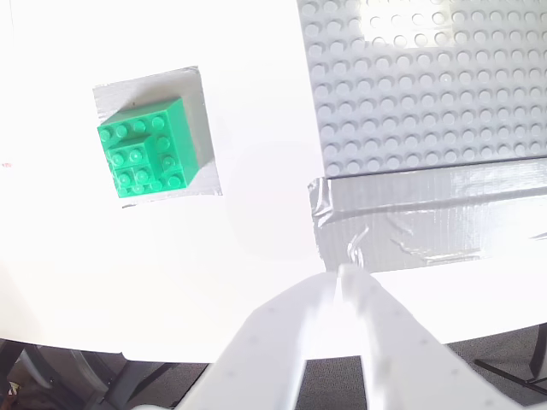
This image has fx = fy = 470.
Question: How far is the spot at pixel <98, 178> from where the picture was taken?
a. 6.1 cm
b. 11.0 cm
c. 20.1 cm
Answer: c. 20.1 cm

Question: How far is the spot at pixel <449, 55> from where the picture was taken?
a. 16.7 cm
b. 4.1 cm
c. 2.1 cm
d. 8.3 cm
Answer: a. 16.7 cm

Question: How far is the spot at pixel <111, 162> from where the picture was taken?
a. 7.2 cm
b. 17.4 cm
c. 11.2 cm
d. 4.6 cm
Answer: b. 17.4 cm

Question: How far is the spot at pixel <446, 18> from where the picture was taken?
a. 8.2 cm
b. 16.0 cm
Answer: b. 16.0 cm

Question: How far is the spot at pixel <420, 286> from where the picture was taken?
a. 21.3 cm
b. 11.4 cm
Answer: a. 21.3 cm

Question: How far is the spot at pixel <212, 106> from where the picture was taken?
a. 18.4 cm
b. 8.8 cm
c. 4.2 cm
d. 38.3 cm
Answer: a. 18.4 cm

